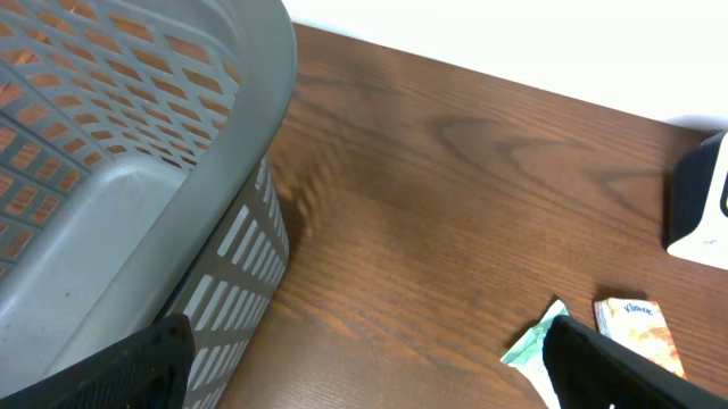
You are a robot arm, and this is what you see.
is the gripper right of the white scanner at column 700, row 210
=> no
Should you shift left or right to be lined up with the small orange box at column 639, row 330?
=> right
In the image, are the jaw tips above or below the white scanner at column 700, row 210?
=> below
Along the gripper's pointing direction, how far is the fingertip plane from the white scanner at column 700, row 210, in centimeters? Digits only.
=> 24.7
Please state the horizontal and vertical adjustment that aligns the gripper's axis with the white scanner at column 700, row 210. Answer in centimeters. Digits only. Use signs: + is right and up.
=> [32.5, -8.9]
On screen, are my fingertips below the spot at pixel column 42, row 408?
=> no
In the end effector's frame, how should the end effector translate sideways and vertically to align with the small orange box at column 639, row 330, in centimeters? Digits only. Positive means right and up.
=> [24.8, -17.4]
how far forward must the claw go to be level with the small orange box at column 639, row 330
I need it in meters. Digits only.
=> 0.176
